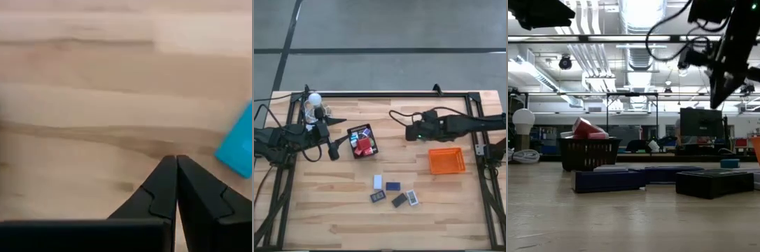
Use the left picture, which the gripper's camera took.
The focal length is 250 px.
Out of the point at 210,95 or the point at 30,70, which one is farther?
the point at 30,70

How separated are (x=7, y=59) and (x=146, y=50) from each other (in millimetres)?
168

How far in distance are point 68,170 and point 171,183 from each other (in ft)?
0.670

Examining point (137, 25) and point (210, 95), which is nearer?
point (210, 95)

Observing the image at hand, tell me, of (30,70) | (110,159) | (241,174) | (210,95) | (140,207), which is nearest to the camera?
(140,207)

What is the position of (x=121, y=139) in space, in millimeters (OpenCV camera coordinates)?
(-4, 14, 255)

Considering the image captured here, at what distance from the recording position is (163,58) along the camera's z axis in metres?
0.255

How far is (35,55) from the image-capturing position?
303 mm

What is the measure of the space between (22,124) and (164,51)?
0.175m

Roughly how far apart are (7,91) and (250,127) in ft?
0.873

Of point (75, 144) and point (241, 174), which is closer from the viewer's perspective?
point (241, 174)

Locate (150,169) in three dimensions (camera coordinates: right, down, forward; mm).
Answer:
(24, 42, 241)

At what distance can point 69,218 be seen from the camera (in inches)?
10.15

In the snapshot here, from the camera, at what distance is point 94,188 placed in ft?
0.837

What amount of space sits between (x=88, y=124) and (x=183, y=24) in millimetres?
143

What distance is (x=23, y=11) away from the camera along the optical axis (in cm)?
31.9

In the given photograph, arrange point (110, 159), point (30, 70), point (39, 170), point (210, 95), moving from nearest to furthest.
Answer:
point (210, 95)
point (110, 159)
point (39, 170)
point (30, 70)

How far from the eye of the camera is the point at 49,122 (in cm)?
28.3

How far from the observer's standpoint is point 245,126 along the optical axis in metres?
0.207

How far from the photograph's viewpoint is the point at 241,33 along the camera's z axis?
0.767 ft

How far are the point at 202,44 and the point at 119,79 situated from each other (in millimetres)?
91

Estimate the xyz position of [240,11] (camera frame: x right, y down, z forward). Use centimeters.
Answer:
(11.3, -11.5, 23.7)

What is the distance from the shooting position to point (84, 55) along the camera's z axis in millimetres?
283
